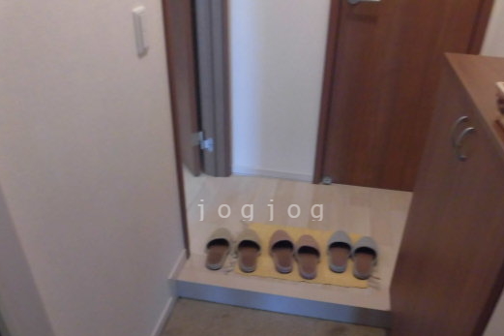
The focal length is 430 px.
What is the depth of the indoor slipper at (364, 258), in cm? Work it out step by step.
Opposite edges: (364, 236), (364, 280)
Physical size across the view: about 19.7 cm
Size in pixels = 280 - 236 = 44 px
Depth = focal length * physical size / size in pixels = 430 * 19.7 / 44 = 192.5 cm
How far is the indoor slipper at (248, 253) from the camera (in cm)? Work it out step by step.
Opposite edges: (251, 228), (244, 272)
Physical size across the view: about 20.4 cm
Size in pixels = sqrt((251 - 244)^2 + (272 - 228)^2) = 45 px
Depth = focal length * physical size / size in pixels = 430 * 20.4 / 45 = 194.9 cm
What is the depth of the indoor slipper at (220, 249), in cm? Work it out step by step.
Opposite edges: (227, 229), (208, 269)
Physical size across the view: about 20.4 cm
Size in pixels = sqrt((227 - 208)^2 + (269 - 229)^2) = 44 px
Depth = focal length * physical size / size in pixels = 430 * 20.4 / 44 = 199.4 cm
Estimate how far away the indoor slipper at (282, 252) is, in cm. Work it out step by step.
Opposite edges: (281, 229), (281, 273)
Physical size across the view: about 20.1 cm
Size in pixels = 273 - 229 = 44 px
Depth = focal length * physical size / size in pixels = 430 * 20.1 / 44 = 196.4 cm
